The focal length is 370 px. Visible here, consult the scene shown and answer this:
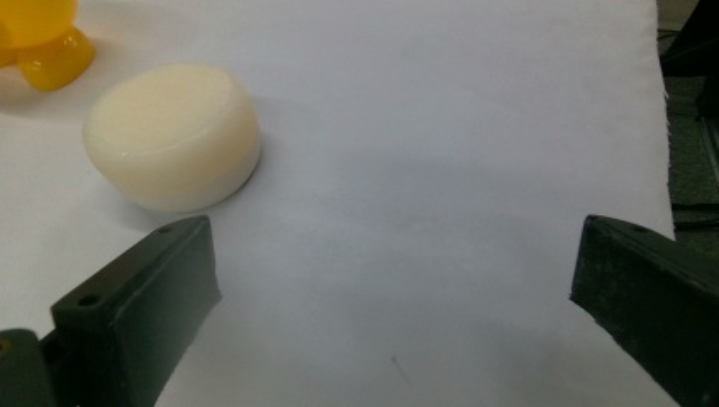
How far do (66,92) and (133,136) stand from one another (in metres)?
0.123

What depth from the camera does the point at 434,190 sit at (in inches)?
6.27

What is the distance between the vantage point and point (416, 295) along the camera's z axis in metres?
0.133

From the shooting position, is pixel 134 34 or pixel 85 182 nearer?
pixel 85 182

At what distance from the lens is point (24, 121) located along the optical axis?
0.661 ft

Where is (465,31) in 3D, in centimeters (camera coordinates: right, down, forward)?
(6.7, -10.7, 22.7)

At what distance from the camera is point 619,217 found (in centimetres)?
14.7

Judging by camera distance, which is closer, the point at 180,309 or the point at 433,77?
the point at 180,309

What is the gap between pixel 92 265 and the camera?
0.147 m

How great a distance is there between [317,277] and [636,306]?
0.318 ft

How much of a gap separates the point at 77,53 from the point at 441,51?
22.0 cm

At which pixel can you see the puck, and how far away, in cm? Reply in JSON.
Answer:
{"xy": [173, 134], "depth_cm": 13.8}

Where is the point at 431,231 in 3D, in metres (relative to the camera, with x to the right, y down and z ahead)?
(0.030, 0.011, 0.148)

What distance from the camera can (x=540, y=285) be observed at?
0.436 feet

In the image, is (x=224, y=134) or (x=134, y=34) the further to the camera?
(x=134, y=34)

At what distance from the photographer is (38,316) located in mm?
136

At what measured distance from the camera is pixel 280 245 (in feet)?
0.485
